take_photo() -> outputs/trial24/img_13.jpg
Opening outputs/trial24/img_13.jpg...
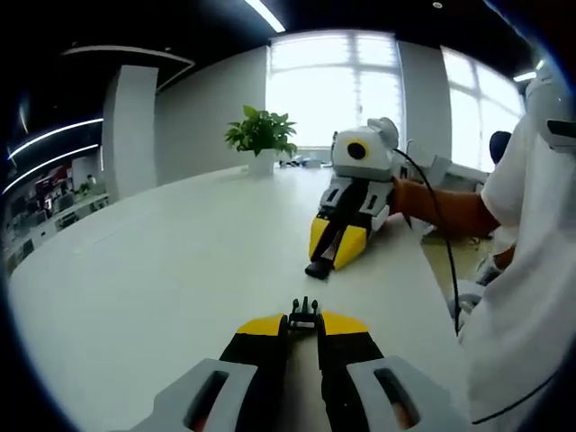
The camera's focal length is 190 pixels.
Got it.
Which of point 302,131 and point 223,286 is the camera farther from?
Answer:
Point 302,131
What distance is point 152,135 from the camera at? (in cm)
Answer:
183.9 centimeters
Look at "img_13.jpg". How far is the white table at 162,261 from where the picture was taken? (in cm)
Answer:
20.1 centimeters
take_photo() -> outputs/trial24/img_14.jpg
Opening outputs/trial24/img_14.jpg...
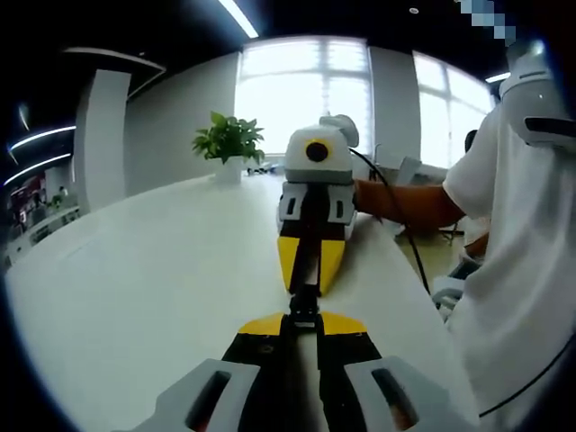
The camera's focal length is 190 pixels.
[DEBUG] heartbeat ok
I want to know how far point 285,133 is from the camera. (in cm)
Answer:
215.4 centimeters
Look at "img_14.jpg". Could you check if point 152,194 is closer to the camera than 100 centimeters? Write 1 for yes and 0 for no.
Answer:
1
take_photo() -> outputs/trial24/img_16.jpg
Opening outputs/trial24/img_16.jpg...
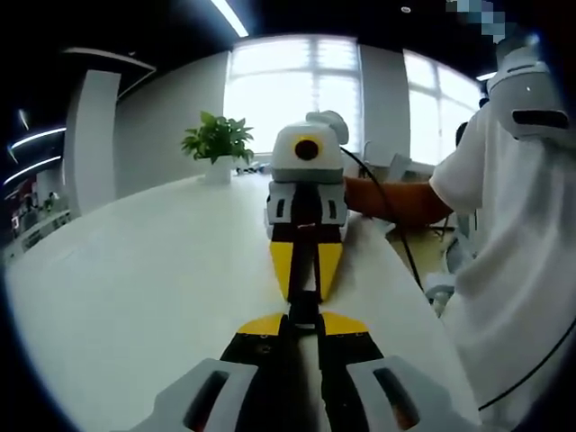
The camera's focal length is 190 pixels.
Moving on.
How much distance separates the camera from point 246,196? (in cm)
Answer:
52.1 centimeters
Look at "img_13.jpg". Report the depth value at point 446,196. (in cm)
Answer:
25.6 centimeters
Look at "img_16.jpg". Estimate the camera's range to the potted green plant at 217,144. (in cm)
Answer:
74.6 centimeters
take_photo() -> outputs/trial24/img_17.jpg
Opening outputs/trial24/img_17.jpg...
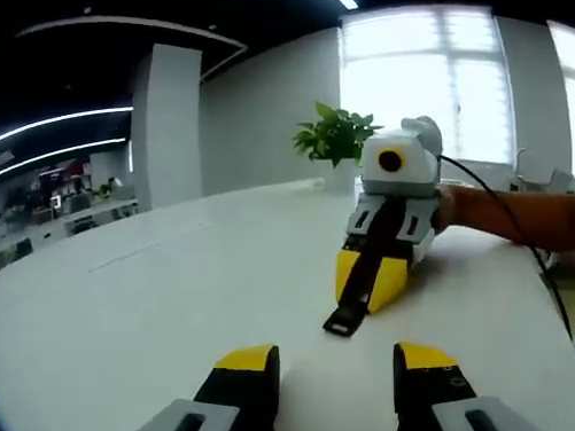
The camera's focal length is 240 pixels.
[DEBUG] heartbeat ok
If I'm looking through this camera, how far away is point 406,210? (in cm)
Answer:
21.9 centimeters
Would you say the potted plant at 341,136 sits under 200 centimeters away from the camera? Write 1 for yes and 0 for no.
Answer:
1
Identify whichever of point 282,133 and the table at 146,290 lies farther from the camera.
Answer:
Point 282,133
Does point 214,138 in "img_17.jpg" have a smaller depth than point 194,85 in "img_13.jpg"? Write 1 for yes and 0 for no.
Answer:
0
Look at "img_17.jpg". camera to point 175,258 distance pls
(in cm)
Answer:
33.4 centimeters
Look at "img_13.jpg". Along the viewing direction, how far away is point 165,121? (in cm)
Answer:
239.9 centimeters
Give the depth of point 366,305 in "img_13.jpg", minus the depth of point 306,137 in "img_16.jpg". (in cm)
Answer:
-3.8 centimeters
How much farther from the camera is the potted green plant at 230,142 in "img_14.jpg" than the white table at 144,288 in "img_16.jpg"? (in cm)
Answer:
63.6 centimeters
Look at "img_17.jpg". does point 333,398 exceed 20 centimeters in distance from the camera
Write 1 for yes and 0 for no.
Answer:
0
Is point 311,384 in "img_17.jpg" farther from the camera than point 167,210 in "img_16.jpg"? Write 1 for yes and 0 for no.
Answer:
0
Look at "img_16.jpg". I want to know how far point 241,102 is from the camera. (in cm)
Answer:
200.4 centimeters
